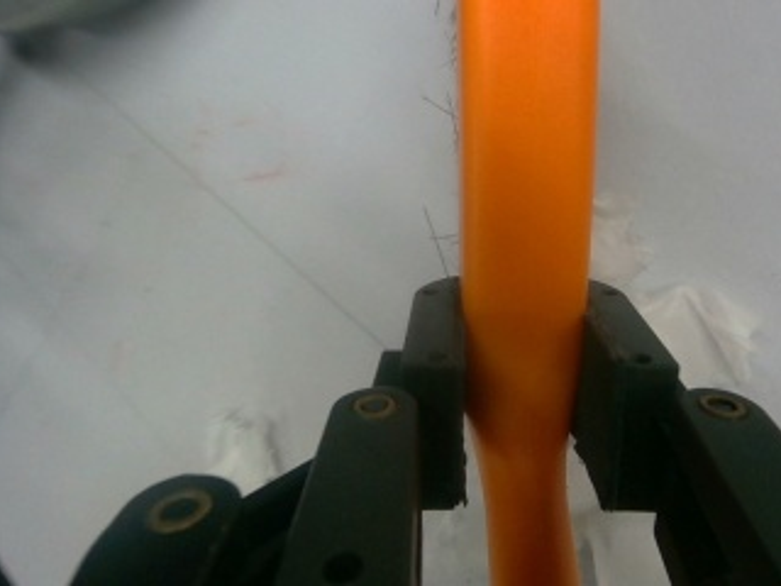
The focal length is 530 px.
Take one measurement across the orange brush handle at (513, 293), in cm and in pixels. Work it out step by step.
True span ≈ 2.0 cm
Opposite edges: (464, 293), (584, 293)
Apparent span = 584 - 464 = 120 px
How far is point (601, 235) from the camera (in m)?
0.160
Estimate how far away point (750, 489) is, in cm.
5.5
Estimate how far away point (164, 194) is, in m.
0.220
